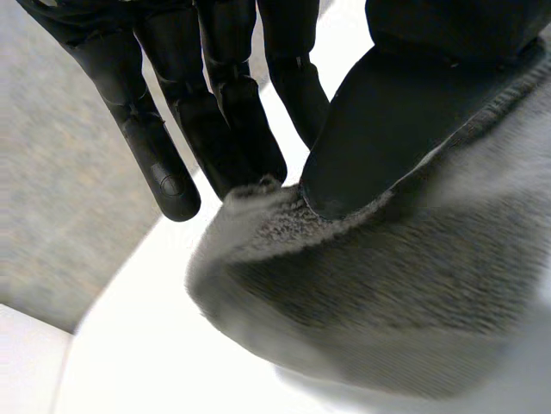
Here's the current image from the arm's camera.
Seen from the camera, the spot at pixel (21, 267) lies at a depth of 0.58 metres.
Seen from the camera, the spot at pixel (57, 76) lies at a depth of 0.55 metres.
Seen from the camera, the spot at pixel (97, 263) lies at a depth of 0.63 metres.
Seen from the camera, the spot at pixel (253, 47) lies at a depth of 0.68 metres.
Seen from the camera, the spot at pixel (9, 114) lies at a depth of 0.54 metres.
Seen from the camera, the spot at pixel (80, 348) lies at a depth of 0.54 metres.
